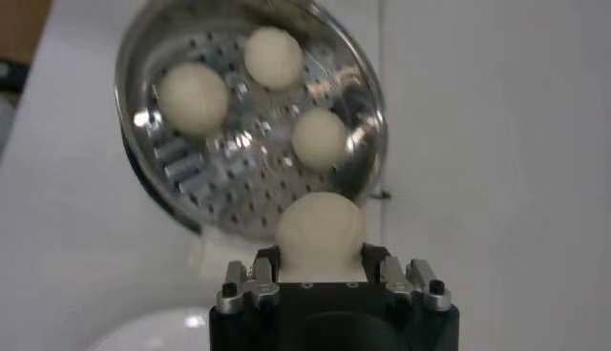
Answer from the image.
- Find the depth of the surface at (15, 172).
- approx. 40.1 cm
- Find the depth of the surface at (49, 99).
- approx. 43.4 cm
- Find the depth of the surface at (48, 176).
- approx. 41.4 cm
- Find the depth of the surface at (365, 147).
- approx. 40.5 cm
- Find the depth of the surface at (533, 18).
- approx. 43.9 cm
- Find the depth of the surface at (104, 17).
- approx. 49.0 cm
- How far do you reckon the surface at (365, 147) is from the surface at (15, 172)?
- approx. 45.1 cm
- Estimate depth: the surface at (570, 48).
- approx. 39.2 cm
